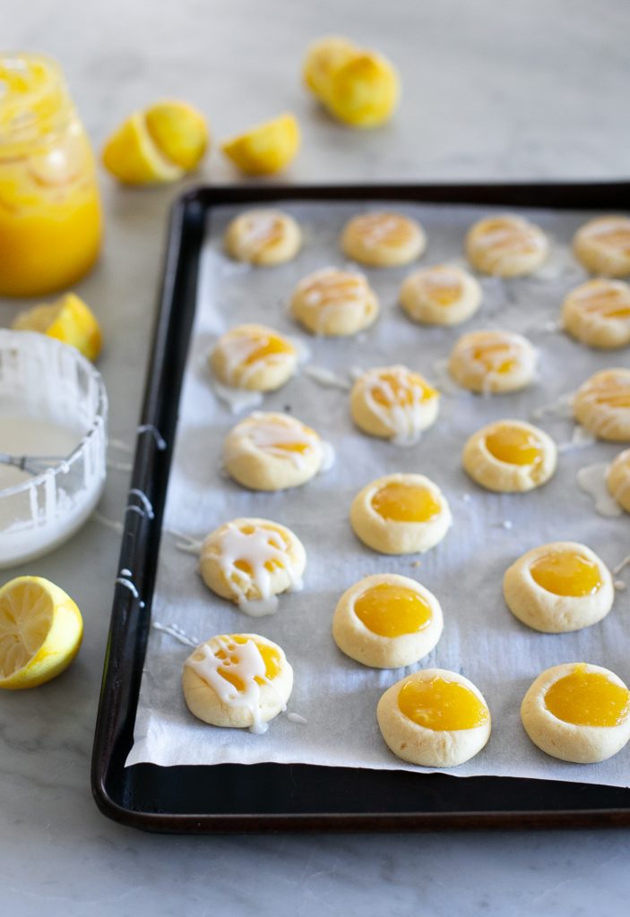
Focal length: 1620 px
Check the length of the pale yellow lemon skin at x=157, y=144. Measure in mm.
Answer:
I'd put the pale yellow lemon skin at x=157, y=144 at 66 mm.
What distance is there between the pale yellow lemon skin at x=157, y=144 and the lemon curd filled cookie at x=434, y=719 (mm)?
Answer:
roughly 462 mm
Say which is nearer to the lens: the cut lemon wedge at x=64, y=323 or the lemon curd filled cookie at x=434, y=719.
Answer:
That would be the lemon curd filled cookie.
Let's figure out how wide the lemon curd filled cookie at x=434, y=719 is. Measure in mm.
Answer:
I'd say 47 mm.
For the pale yellow lemon skin at x=157, y=144 and the yellow lemon curd filling at x=441, y=705, whose distance to the camera is larger?
Answer:
The pale yellow lemon skin.
How big is the yellow lemon curd filling at x=441, y=705 along its longest side (mm)?
Answer:
Estimated 38 mm.
